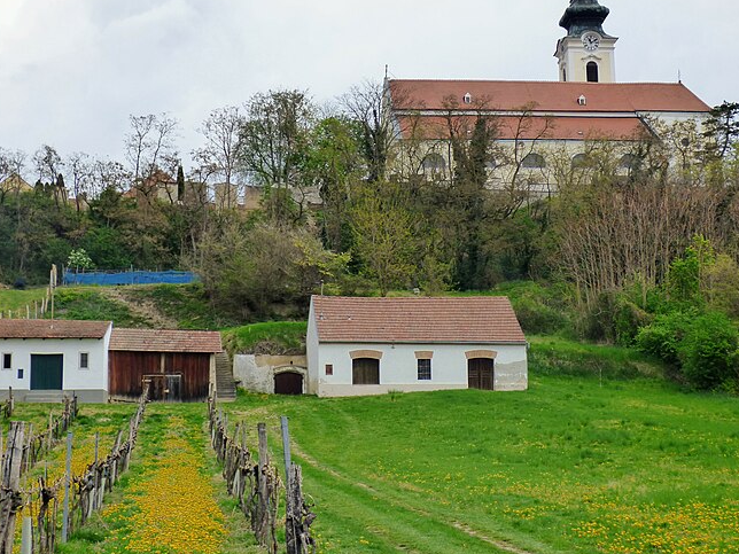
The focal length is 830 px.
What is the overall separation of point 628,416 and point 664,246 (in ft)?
65.8

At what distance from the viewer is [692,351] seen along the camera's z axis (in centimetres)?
3548

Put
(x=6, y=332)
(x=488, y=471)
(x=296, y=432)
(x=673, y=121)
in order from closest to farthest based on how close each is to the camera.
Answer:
(x=488, y=471), (x=296, y=432), (x=6, y=332), (x=673, y=121)

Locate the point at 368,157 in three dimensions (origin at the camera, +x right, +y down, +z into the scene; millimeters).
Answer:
(-42, -8184, 56896)

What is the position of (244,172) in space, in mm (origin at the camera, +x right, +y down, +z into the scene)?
(-9247, -7755, 61499)

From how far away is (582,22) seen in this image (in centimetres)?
8000

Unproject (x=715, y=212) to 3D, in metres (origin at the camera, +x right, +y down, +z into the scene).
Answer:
(19.81, -3.68, 47.76)

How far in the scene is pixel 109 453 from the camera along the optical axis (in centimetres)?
1998

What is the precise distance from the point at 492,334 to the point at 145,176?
1431 inches

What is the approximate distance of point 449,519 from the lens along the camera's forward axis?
1567cm

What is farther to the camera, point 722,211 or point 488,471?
point 722,211

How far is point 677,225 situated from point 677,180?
7083 mm

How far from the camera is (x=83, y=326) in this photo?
35594 millimetres

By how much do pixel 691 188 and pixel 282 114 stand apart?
27.5 meters

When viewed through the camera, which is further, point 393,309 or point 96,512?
point 393,309

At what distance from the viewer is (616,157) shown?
5877 centimetres

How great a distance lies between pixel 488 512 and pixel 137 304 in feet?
119

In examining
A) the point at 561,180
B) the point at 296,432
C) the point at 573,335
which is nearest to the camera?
the point at 296,432

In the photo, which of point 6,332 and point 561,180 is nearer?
point 6,332

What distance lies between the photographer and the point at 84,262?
5521 cm

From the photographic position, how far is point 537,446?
23912 millimetres

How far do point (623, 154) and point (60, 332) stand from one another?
137ft

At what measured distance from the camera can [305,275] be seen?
47521mm
